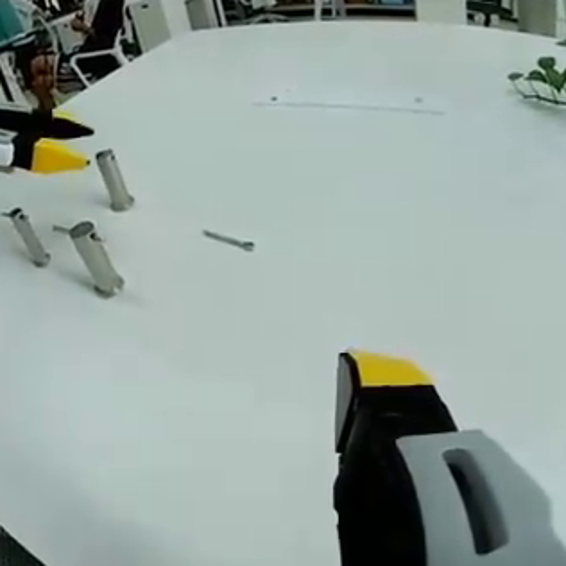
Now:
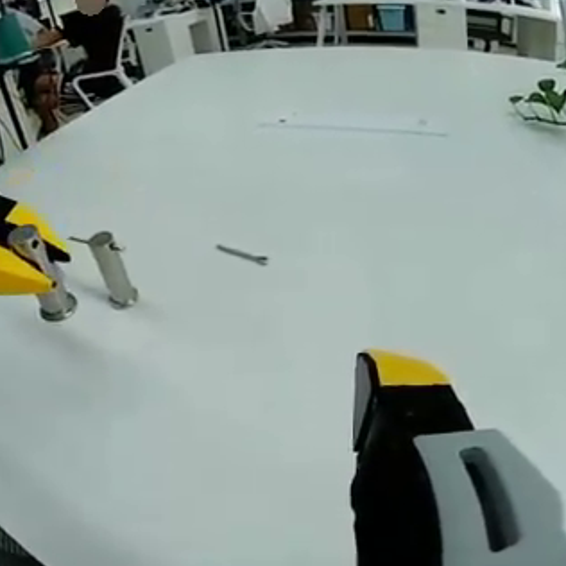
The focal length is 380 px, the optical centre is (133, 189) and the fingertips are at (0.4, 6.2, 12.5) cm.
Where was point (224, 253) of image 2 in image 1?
[211, 239]
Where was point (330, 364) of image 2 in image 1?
[314, 357]
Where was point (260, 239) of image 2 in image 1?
[248, 222]
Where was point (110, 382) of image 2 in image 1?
[97, 371]
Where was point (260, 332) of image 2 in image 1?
[244, 322]
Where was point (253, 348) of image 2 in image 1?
[236, 339]
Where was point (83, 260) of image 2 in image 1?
[66, 250]
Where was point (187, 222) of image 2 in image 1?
[176, 205]
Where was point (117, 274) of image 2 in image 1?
[101, 264]
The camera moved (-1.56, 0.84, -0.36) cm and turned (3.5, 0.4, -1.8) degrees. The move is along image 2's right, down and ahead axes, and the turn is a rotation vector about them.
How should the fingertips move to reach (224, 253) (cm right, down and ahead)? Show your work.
Same point in image 1: (211, 239)
Lens distortion: small
Without the rotation = (211, 239) rotated by (-3.5, -0.4, 1.8) degrees = (207, 265)
Disparity in x = 207 - 224 = -17 px
Pixels from centre = 207 - 133 = 74 px
Depth = (focal length × move right - pixels from centre × move ahead) / disparity = (380 × (-1.56) - 74 × (-0.36)) / (-17) = (-592.8 - (-26.64)) / (-17) = -566.16 / (-17) = 33.3 cm
Right of the camera ≈ 8.2 cm
Down from the camera ≈ 5.8 cm
Offset = (right, down, depth) - fingertips = (8.2, 5.8, 33.3) - (0.4, 6.2, 12.5) = (7.8, -0.4, 20.8) cm
Would closing now pinch that exact spot? no
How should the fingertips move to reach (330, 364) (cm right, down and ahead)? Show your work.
Same point in image 1: (314, 357)
Lens distortion: too large to triangulate
Depth ≈ 19.6 cm
Right of the camera ≈ 12.3 cm
Down from the camera ≈ 11.0 cm
Offset = (right, down, depth) - fingertips = (12.3, 11.0, 19.6) - (0.4, 6.2, 12.5) = (11.9, 4.8, 7.1) cm
Would closing now pinch that exact spot? no
